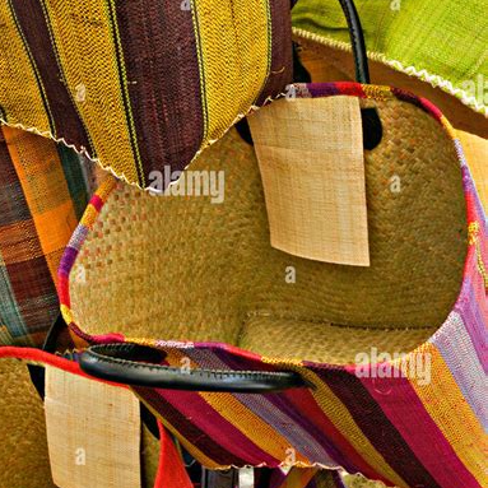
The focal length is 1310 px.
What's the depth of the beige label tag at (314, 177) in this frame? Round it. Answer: About 130 cm from the camera.
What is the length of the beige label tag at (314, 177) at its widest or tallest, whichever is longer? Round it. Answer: Looks like 17 cm.
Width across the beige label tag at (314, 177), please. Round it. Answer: The beige label tag at (314, 177): about 10 cm.
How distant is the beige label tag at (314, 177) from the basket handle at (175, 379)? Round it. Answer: Best guess: 38 cm.
